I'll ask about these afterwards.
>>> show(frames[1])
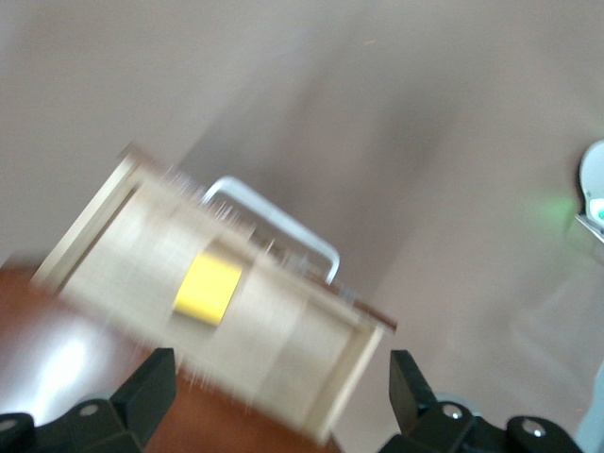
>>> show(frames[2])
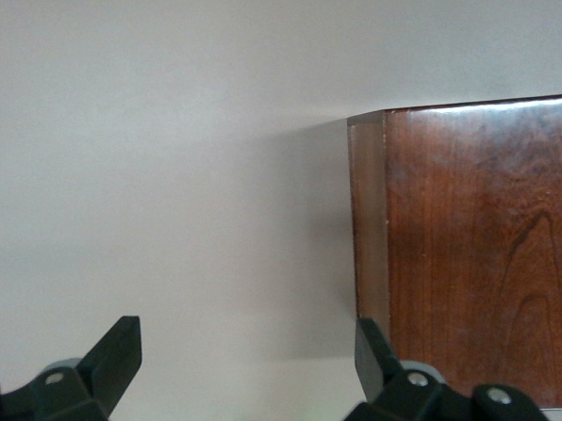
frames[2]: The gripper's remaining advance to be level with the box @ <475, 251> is 8 inches.
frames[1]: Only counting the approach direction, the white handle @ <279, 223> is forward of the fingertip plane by 16 inches.
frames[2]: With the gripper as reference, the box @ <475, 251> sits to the right.
